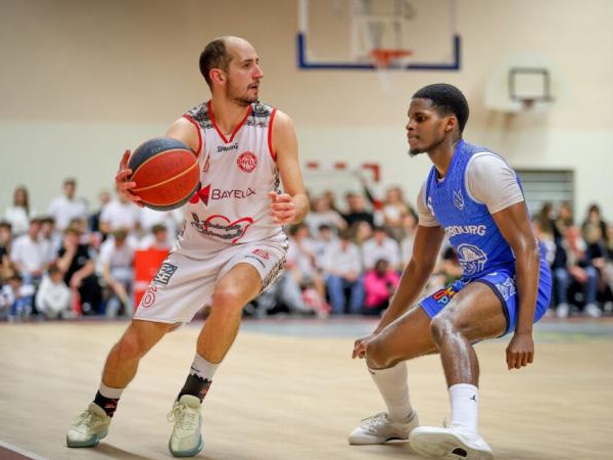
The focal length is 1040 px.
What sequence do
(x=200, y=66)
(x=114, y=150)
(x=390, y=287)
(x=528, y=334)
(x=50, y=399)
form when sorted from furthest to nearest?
(x=114, y=150)
(x=390, y=287)
(x=50, y=399)
(x=200, y=66)
(x=528, y=334)

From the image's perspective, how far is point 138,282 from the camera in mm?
14776

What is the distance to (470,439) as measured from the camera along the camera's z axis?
3.95 m

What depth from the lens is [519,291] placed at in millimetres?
4389

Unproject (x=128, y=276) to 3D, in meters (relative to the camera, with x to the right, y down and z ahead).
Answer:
(-2.65, 0.69, 15.48)

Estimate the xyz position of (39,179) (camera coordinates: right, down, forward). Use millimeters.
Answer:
(-4836, -916, 18880)

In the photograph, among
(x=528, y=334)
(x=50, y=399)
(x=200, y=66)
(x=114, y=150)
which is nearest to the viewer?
(x=528, y=334)

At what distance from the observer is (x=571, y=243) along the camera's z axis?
55.7ft

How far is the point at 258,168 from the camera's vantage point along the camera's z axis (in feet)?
16.4

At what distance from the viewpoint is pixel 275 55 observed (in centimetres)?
1970

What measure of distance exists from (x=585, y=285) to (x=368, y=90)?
6.02 meters

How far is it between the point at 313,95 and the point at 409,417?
50.4 ft

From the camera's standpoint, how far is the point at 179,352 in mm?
9885

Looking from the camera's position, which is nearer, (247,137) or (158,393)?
(247,137)

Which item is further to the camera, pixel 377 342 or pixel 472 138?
pixel 472 138

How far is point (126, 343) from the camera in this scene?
187 inches

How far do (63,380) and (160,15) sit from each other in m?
13.1

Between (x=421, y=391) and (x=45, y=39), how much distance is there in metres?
13.9

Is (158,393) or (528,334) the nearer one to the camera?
(528,334)

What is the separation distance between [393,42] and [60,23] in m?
6.08

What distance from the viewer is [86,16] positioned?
62.7 feet

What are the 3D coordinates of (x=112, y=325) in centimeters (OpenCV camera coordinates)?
(-252, 124, 1354)

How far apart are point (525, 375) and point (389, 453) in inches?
135
